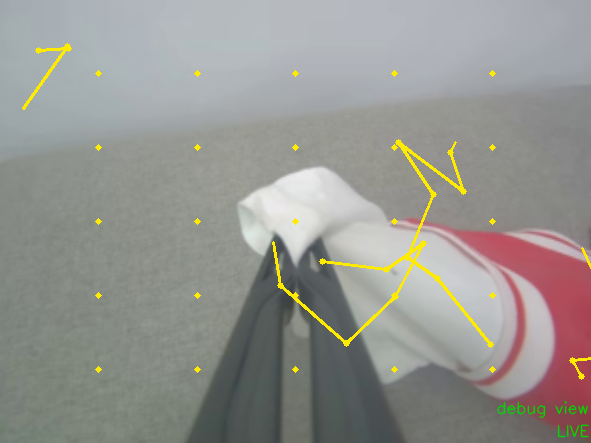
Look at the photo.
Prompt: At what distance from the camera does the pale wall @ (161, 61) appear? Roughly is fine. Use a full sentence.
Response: From where the picture was taken, the pale wall @ (161, 61) is about 400mm away.

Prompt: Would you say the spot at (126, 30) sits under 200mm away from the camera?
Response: no

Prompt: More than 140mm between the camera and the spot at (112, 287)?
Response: yes

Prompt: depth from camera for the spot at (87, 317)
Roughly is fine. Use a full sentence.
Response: Seen from the camera, the spot at (87, 317) lies at a depth of 208mm.

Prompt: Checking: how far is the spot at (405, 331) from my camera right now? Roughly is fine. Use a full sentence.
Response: Along the camera's viewing axis, the spot at (405, 331) is 118mm out.

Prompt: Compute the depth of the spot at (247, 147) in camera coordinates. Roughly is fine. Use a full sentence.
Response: In this image, the depth of the spot at (247, 147) is roughly 312mm.

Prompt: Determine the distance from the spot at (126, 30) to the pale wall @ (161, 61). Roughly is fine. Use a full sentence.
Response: Between the spot at (126, 30) and the pale wall @ (161, 61), the distance is 51mm.

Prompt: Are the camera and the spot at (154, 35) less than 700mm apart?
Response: yes

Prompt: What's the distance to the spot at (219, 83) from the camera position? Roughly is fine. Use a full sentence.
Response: From the look of it, the spot at (219, 83) is 441mm from the camera.

